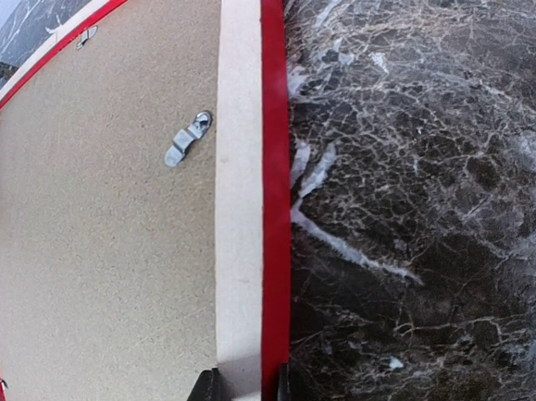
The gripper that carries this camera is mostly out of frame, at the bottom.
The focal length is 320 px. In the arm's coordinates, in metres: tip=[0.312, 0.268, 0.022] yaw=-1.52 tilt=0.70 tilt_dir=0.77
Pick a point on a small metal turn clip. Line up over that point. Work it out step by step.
Small metal turn clip: pixel (187, 136)
Spot straight below the gripper: (249, 382)
Error right in the picture ≈ -0.027 m
Error up in the picture ≈ 0.085 m
Picture right, in the arm's axes = (cos(yaw), sin(yaw)) = (cos(-1.52), sin(-1.52)) = (0.051, -0.999)
Picture up, in the arm's axes = (-sin(yaw), cos(yaw)) = (0.999, 0.051)
Move = error right * picture right + error up * picture up = -0.027 * (0.051, -0.999) + 0.085 * (0.999, 0.051) = (0.084, 0.031) m
New position = tip + move = (0.312, 0.268) + (0.084, 0.031) = (0.396, 0.299) m
Distance to move = sqrt(0.084^2 + 0.031^2) = 0.090 m
Lined up before moving (within 0.02 m)? 0.090 >= 0.02, so no
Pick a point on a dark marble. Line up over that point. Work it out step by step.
Dark marble: pixel (421, 97)
Spot straight below the gripper: (249, 382)
Error right in the picture ≈ 0.056 m
Error up in the picture ≈ 0.088 m
Picture right, in the arm's axes = (cos(yaw), sin(yaw)) = (cos(-1.52), sin(-1.52)) = (0.051, -0.999)
Picture up, in the arm's axes = (-sin(yaw), cos(yaw)) = (0.999, 0.051)
Move = error right * picture right + error up * picture up = 0.056 * (0.051, -0.999) + 0.088 * (0.999, 0.051) = (0.091, -0.051) m
New position = tip + move = (0.312, 0.268) + (0.091, -0.051) = (0.403, 0.217) m
Distance to move = sqrt(0.091^2 + (-0.051)^2) = 0.104 m
Lined up before moving (within 0.02 m)? 0.104 >= 0.02, so no
